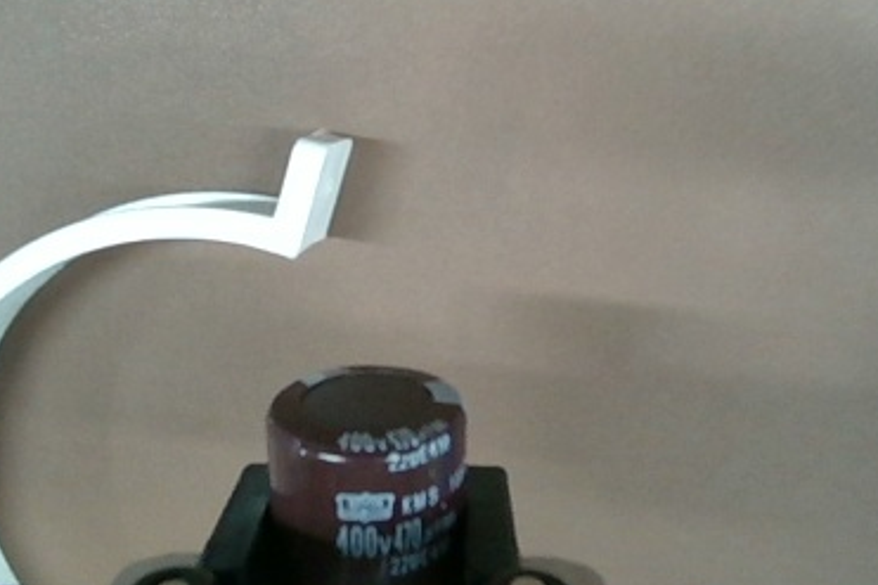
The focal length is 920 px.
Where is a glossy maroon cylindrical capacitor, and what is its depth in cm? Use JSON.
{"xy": [368, 541], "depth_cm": 13.0}
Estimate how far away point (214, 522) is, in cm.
24.3
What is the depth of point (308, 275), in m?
0.224
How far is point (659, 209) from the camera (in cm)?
20.9
